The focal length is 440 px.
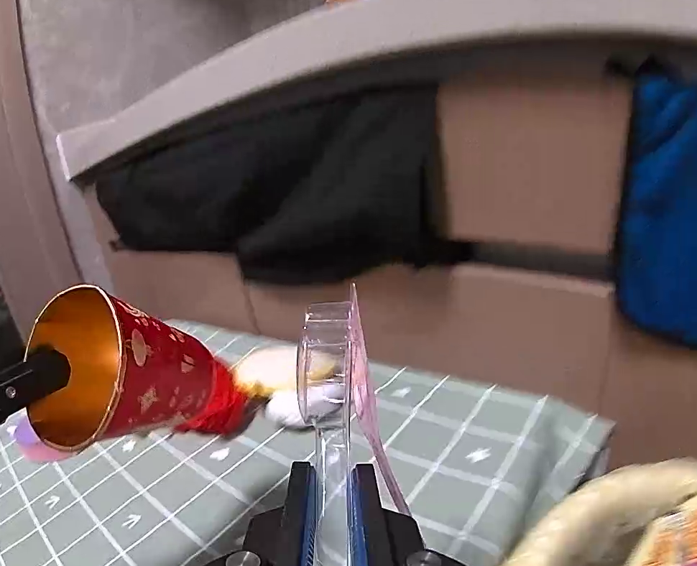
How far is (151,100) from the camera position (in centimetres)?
50.0

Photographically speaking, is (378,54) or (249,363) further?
(249,363)

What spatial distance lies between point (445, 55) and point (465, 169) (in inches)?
3.64

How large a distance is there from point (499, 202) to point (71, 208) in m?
0.84

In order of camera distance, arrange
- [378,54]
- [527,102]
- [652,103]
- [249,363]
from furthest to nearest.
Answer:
[249,363], [378,54], [527,102], [652,103]

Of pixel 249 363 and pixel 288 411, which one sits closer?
pixel 288 411

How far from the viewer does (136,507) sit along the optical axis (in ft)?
0.95

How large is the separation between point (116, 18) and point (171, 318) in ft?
2.41

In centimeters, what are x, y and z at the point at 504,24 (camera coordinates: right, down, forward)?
(10.2, -17.5, 24.5)

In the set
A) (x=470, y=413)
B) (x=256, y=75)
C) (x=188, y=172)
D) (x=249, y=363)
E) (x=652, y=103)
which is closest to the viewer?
(x=652, y=103)

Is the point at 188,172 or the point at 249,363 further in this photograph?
the point at 188,172

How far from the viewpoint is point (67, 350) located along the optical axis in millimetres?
176

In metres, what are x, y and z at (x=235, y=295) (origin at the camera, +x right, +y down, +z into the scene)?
(-0.153, 0.015, 0.589)

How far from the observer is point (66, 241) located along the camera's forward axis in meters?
0.79

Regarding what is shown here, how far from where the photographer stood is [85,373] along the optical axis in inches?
7.15

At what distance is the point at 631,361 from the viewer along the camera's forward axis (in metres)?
0.29

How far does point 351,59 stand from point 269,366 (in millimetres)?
291

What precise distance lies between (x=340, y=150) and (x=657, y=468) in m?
0.35

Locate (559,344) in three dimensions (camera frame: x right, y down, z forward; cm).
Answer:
(17.1, 4.4, 32.8)

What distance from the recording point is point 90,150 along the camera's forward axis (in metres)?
0.67

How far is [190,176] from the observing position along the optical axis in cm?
51.6

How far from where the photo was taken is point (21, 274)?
2.419 ft

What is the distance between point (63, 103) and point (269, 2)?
601 millimetres
